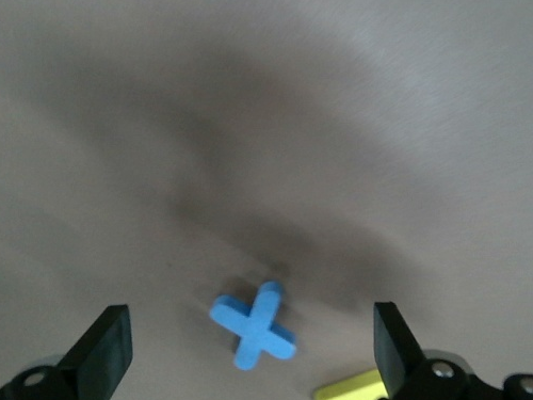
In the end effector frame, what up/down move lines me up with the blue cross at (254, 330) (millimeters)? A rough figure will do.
11 mm down in the wrist view.
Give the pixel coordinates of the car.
I can't find the car in this picture.
